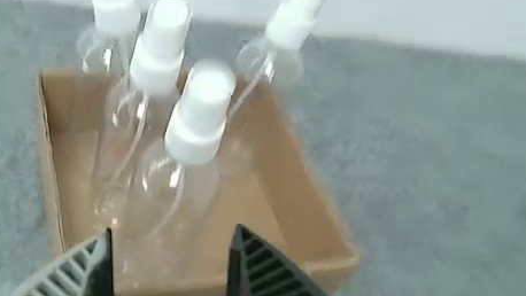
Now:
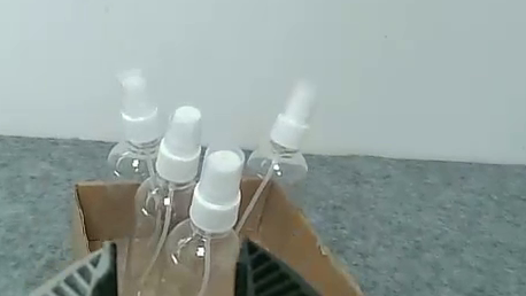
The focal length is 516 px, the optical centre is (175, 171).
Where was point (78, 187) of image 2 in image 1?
[43, 78]
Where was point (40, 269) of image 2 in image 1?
[1, 168]
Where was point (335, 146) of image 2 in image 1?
[336, 31]
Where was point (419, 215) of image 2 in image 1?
[414, 118]
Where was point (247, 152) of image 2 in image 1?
[238, 32]
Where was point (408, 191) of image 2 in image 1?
[406, 89]
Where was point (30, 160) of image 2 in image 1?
out of view
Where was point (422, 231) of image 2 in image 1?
[414, 137]
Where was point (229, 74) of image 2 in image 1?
out of view
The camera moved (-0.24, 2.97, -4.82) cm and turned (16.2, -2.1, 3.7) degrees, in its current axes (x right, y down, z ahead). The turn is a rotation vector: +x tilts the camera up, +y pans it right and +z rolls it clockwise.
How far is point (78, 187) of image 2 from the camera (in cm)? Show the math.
Match in image 1: (43, 78)
Lens distortion: small
Without the rotation = (43, 78) rotated by (-16.2, 2.1, -3.7) degrees = (63, 233)
Parallax in y = 233 − 187 = 46 px
Pixels from centre = 233 − 171 = 62 px
Depth = (focal length × move down − pixels from centre × move ahead) / parallax = (516 × 2.97 − 62 × (-4.82)) / 46 = (1532.52 − (-298.84)) / 46 = 1831.36 / 46 = 39.8 cm
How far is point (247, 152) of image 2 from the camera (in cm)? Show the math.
Match in image 1: (238, 32)
Lens distortion: small
Without the rotation = (238, 32) rotated by (-16.2, 2.1, -3.7) degrees = (251, 177)
Parallax in y = 177 − 152 = 25 px
Pixels from centre = 177 − 171 = 6 px
Depth = (focal length × move down − pixels from centre × move ahead) / parallax = (516 × 2.97 − 6 × (-4.82)) / 25 = (1532.52 − (-28.92)) / 25 = 1561.44 / 25 = 62.5 cm
